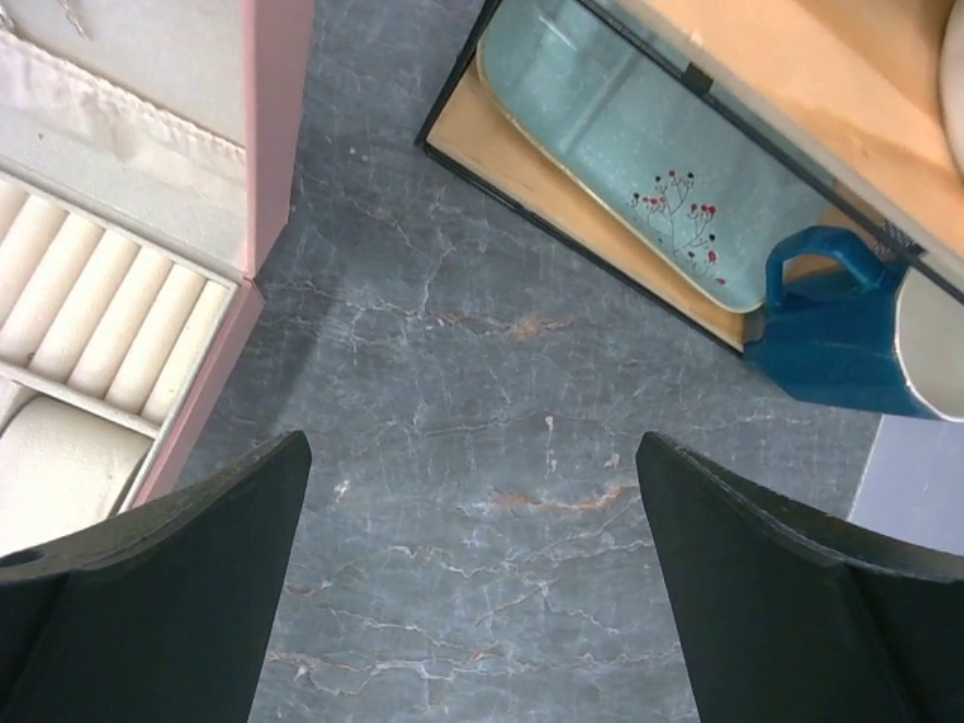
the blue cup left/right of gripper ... Right
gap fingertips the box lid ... 13.6 centimetres
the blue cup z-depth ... 26.4 centimetres
